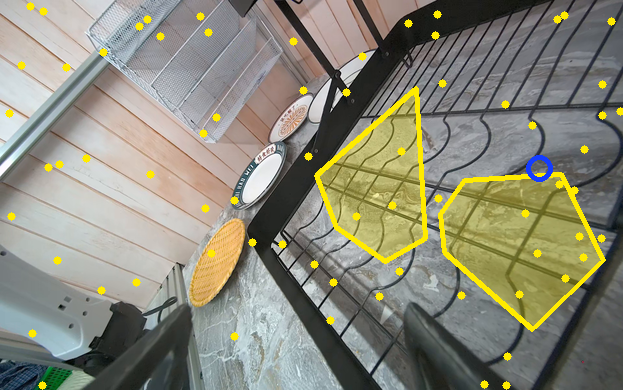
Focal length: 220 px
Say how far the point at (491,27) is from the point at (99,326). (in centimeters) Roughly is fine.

66

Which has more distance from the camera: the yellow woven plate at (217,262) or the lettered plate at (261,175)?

lettered plate

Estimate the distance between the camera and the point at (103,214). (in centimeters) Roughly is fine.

58

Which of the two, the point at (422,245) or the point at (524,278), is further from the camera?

point at (422,245)

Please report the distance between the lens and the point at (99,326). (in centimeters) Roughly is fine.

30

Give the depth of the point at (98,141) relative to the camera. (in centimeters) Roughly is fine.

55

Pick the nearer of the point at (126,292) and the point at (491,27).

point at (491,27)

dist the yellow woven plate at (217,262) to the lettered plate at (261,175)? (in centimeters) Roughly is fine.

22

